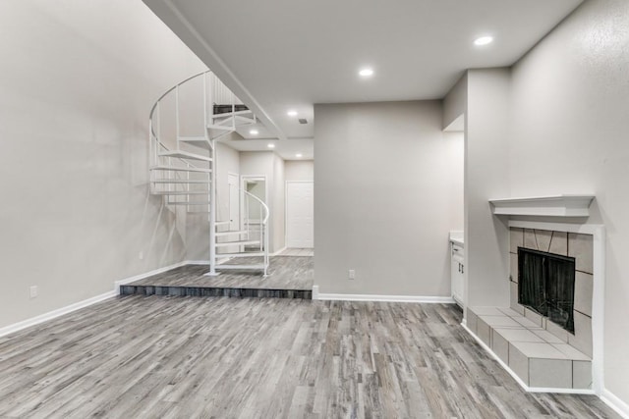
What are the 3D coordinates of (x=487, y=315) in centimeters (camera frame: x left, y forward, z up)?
(-166, 296, -102)

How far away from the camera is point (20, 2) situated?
3.26 metres

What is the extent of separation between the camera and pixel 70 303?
385 centimetres

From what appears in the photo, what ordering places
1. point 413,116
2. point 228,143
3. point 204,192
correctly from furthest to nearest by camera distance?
point 228,143, point 204,192, point 413,116

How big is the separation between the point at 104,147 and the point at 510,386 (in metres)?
5.36

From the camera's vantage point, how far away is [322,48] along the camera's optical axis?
2.79m

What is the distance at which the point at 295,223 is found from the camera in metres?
9.18

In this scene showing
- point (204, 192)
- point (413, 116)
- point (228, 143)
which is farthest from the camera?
point (228, 143)

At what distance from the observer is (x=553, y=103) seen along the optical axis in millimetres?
2506

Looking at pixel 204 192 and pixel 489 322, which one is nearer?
pixel 489 322

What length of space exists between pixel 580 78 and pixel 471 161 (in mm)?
1115

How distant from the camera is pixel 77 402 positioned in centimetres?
202

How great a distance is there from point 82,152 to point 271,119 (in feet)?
8.61

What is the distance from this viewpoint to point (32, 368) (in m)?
2.47

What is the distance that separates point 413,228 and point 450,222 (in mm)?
489

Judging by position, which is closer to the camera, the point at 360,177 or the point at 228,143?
the point at 360,177

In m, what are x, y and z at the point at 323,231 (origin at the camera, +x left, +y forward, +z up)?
(-0.13, 4.29, -0.30)

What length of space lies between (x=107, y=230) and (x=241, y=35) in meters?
3.48

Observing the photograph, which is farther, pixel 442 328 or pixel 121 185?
pixel 121 185

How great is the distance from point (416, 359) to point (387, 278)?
5.46 feet

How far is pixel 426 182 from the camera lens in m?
4.14

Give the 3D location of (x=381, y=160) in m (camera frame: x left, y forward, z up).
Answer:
(-0.92, 4.21, 0.67)

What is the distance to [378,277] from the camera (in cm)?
423
